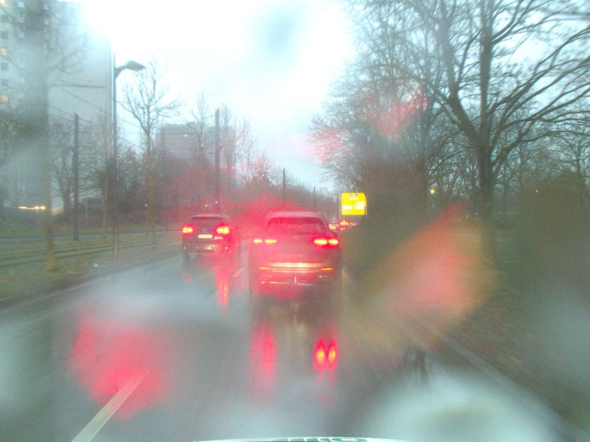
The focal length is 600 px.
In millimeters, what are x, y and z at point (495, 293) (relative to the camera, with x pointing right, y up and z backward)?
(3731, -1292, -11129)

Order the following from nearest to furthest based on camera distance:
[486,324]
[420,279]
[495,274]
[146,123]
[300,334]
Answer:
[486,324] → [300,334] → [420,279] → [495,274] → [146,123]

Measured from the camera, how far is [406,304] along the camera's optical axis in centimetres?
981

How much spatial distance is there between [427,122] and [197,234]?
38.0 feet

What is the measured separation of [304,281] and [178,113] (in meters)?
15.9

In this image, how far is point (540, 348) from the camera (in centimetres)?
645

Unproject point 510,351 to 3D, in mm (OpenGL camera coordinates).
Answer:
(2253, -1305, -6263)

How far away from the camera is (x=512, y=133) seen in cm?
1816

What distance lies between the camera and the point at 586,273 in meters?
14.3

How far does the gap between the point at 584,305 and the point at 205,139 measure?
28.1m

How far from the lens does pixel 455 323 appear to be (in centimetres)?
771

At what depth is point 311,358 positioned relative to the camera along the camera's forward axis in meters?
10.7

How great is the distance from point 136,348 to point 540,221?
62335mm

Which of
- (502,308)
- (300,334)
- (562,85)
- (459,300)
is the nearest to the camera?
(502,308)

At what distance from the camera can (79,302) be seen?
1060cm

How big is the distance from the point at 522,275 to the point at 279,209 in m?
6.84

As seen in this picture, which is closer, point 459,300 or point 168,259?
point 459,300

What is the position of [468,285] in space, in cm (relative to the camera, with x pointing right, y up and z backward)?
(358, -127, -1230)

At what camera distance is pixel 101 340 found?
285 inches

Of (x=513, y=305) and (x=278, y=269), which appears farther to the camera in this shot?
(x=278, y=269)

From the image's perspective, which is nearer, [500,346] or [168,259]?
[500,346]

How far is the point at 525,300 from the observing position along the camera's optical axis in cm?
1026

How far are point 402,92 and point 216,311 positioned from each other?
1836 cm
